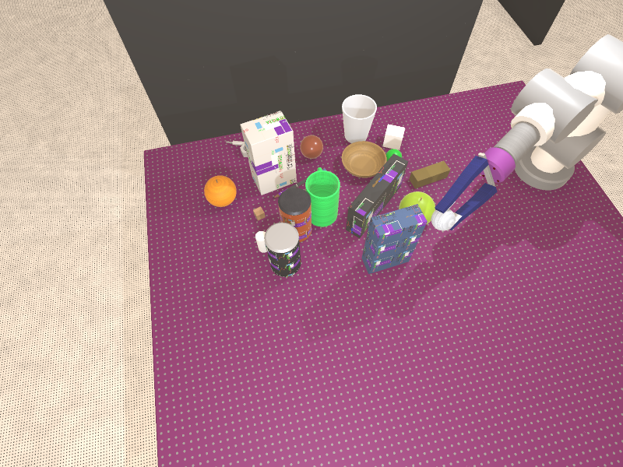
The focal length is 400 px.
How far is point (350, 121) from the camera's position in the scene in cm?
95.3

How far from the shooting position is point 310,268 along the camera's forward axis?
0.86 metres

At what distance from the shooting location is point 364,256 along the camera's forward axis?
0.84m

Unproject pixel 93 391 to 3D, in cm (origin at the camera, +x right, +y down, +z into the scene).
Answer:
(-71.4, 52.0, 131.6)

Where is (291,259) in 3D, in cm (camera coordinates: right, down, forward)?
(-3.9, 5.1, 78.3)

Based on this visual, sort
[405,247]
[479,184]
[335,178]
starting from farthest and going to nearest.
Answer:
[479,184], [335,178], [405,247]

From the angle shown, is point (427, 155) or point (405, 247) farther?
point (427, 155)

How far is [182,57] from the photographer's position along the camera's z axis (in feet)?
3.86

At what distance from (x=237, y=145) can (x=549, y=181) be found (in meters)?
0.75

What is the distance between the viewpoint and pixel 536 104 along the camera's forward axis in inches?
29.25

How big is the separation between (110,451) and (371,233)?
1.10 meters

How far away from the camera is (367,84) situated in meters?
1.43

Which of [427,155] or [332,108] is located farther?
[332,108]

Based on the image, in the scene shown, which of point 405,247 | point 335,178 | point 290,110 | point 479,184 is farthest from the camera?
point 290,110

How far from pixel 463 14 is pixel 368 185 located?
0.82 m

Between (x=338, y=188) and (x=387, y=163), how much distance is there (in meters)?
0.14

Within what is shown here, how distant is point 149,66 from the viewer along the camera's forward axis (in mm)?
1174

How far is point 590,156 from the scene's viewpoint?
177.2cm

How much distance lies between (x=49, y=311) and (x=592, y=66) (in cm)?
172.7

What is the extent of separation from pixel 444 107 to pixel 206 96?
2.439 feet

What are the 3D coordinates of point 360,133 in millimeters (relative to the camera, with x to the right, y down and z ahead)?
(122, -246, 987)

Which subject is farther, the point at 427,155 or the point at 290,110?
the point at 290,110

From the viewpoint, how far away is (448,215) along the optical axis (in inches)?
28.40
